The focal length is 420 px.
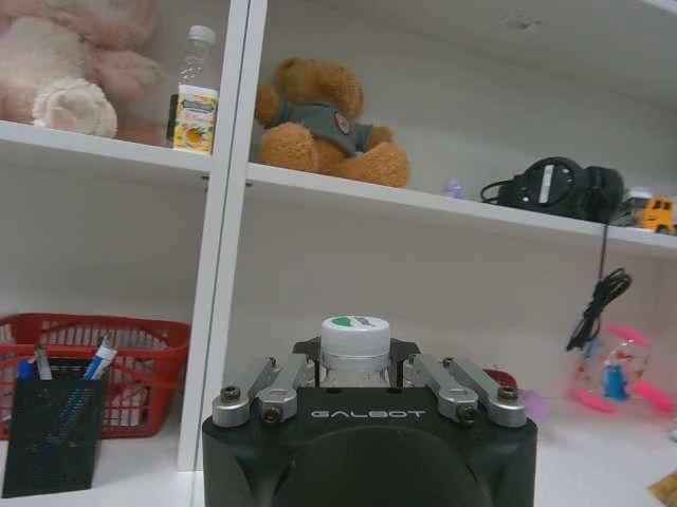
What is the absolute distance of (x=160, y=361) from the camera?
0.496 metres

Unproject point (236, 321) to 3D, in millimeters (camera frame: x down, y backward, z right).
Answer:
(108, -694, -161)

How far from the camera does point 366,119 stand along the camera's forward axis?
28.43 inches

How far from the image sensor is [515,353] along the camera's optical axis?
851mm

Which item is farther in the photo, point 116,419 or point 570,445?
point 570,445

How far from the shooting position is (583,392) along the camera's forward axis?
836 millimetres

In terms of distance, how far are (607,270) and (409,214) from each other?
55.8 centimetres

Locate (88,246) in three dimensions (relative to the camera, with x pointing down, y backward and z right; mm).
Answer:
(-16, -621, -370)

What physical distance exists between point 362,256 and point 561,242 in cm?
37.6

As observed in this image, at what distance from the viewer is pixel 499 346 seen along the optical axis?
2.754 ft

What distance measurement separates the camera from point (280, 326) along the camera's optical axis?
71.5cm

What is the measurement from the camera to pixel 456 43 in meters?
0.753

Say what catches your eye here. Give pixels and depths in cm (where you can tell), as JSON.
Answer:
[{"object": "black mesh pen cup", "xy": [48, 437]}, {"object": "red basket", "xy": [139, 360], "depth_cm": 49.2}]

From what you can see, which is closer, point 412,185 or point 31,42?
point 31,42

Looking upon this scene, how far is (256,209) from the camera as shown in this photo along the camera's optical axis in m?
0.688

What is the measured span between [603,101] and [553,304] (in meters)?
0.440

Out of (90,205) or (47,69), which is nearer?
(47,69)

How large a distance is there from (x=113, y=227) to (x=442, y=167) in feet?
1.876
